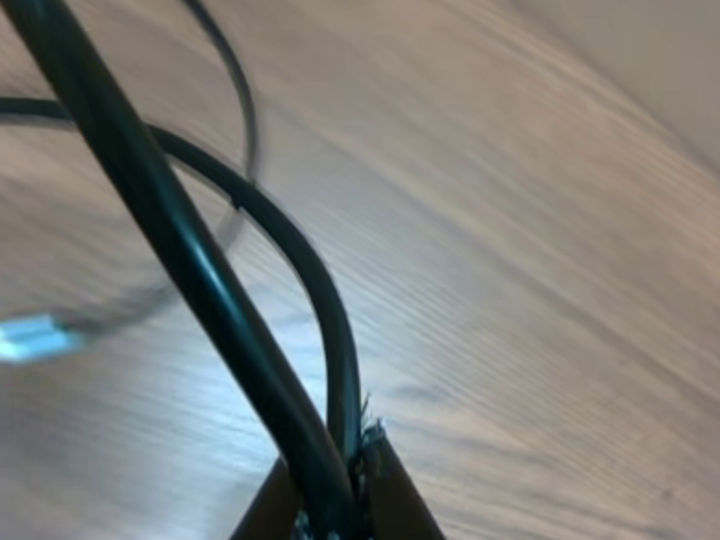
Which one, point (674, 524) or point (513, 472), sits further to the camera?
point (674, 524)

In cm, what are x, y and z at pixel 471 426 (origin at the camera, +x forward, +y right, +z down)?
(33.9, 6.2, 8.7)

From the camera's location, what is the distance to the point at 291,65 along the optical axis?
331 mm

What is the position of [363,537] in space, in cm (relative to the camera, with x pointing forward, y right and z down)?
(7.1, 0.0, 3.1)

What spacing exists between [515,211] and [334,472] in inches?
12.93

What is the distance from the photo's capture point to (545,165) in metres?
0.390

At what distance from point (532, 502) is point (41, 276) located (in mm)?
284

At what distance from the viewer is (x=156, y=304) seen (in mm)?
284

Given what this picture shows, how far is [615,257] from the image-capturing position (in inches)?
15.77

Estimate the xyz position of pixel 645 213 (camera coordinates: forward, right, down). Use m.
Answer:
(0.418, 0.198, -0.039)

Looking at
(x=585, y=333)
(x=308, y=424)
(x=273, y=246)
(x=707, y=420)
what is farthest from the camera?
(x=707, y=420)

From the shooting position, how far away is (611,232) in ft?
1.323

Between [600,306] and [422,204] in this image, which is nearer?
[422,204]

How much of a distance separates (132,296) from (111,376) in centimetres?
3.7

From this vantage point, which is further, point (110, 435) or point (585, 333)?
point (585, 333)

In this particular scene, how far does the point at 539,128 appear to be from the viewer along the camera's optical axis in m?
0.393

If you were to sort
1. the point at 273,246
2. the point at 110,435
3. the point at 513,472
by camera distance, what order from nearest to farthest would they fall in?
1. the point at 110,435
2. the point at 273,246
3. the point at 513,472

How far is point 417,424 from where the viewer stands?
327mm

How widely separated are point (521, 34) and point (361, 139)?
149 millimetres

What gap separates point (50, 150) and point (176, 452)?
0.152m

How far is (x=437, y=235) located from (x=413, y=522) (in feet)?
0.957

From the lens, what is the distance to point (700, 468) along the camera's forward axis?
40.1 cm

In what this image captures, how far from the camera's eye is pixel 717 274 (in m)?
0.436
